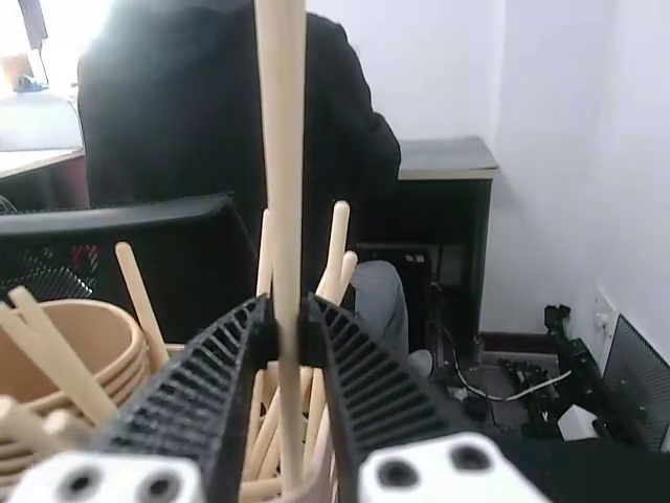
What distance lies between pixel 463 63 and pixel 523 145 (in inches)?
11.53

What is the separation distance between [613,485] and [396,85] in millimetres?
1262

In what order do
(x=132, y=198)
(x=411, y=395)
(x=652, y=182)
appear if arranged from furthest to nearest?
(x=652, y=182) > (x=132, y=198) > (x=411, y=395)

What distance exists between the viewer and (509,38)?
1236 millimetres

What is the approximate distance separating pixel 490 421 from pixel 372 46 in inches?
41.12

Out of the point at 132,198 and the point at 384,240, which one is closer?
the point at 132,198

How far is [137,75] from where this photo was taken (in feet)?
2.114

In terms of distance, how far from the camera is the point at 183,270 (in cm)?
37.1

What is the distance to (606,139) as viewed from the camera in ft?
3.711

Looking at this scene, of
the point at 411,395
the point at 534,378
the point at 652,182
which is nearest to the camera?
the point at 411,395

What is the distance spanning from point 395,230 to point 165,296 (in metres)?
0.969

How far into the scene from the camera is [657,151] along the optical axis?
926 millimetres

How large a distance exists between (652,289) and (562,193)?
0.411 metres

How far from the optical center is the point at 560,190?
125.9 cm

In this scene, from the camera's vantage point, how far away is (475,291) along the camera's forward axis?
1313 millimetres

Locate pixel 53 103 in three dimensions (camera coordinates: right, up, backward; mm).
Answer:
(-1098, 565, -1899)

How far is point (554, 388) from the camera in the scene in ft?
3.522

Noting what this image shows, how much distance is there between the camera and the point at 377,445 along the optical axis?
0.084m

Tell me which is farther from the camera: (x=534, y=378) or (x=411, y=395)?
(x=534, y=378)

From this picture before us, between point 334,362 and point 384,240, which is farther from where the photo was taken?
point 384,240

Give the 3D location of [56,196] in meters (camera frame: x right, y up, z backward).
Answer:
(-1.006, 0.179, -1.756)

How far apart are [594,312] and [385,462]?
4.045ft

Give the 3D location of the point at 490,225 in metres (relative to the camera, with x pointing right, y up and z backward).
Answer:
(0.456, 0.054, -1.343)
